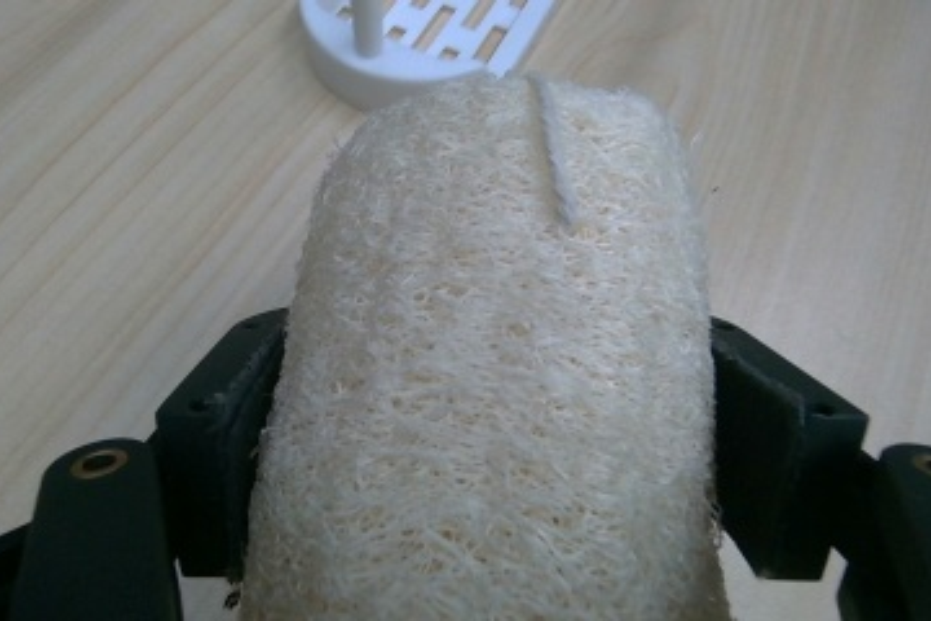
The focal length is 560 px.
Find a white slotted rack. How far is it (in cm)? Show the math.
Position in the image: (399, 53)
Opposite edges: (311, 54), (526, 54)
Size in pixels = 526 - 311 = 215 px
Real size ≈ 6.3 cm
Depth = focal length × real size / size in pixels = 560 × 6.3 / 215 = 16.4 cm
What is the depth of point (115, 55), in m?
0.17
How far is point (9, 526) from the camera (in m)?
0.12
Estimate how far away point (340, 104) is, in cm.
16.4
